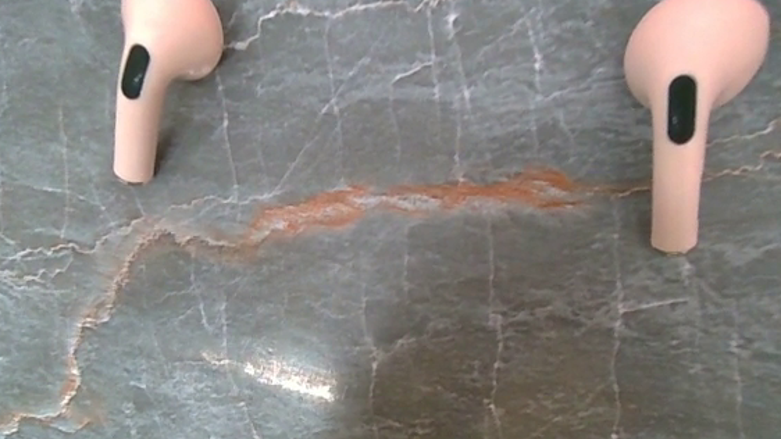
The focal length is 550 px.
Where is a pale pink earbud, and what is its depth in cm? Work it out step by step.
Position in the image: (174, 35)
Edge pixels: (120, 73), (204, 77)
Apparent size = sqrt((204 - 120)**2 + (77 - 73)**2) = 84 px
True size ~ 1.2 cm
Depth = focal length * true size / apparent size = 550 * 1.2 / 84 = 7.9 cm
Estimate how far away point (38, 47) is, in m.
0.094
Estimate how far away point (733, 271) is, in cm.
7.8
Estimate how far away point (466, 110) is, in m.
0.081
